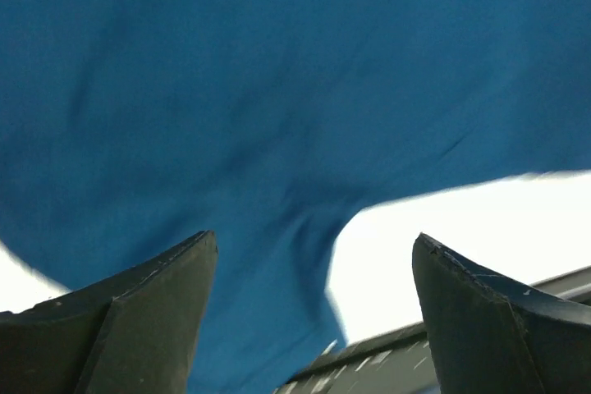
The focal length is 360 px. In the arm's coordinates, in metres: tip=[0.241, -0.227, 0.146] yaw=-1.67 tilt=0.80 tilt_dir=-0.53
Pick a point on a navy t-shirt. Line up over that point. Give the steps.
Navy t-shirt: pixel (167, 118)
Spot straight below the gripper: (244, 199)
Gap right in the picture ≈ -0.050 m
Gap up in the picture ≈ 0.057 m
Picture right, in the arm's axes = (cos(yaw), sin(yaw)) = (cos(-1.67), sin(-1.67)) = (-0.099, -0.995)
Picture up, in the arm's axes = (-sin(yaw), cos(yaw)) = (0.995, -0.099)
Move = gap right · picture right + gap up · picture up = -0.050 · (-0.099, -0.995) + 0.057 · (0.995, -0.099) = (0.062, 0.044) m
Goal = tip + move = (0.241, -0.227) + (0.062, 0.044) = (0.303, -0.183) m
Distance to move = √(0.062² + 0.044²) = 0.076 m
Lined up to begin with (within 0.02 m)? 0.076 ≥ 0.02, so no
